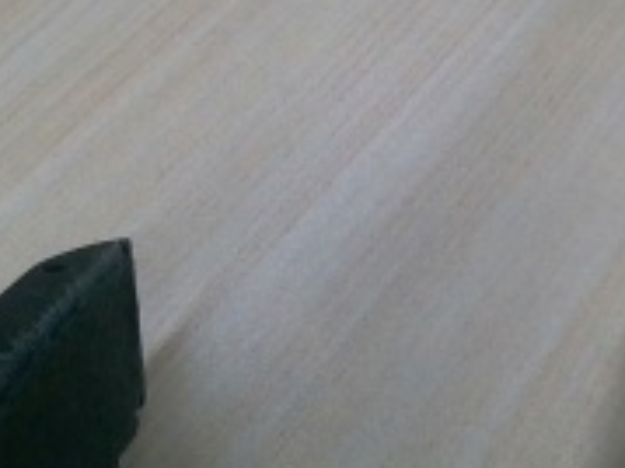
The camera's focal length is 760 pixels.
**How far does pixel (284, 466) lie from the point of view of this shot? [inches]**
approx. 3.9 in

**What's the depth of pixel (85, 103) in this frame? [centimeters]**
approx. 13.1 cm

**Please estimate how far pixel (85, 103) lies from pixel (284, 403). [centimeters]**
approx. 6.3 cm

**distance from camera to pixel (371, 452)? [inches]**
approx. 3.9 in

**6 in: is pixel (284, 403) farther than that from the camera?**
no

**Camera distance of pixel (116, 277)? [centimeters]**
approx. 8.6 cm

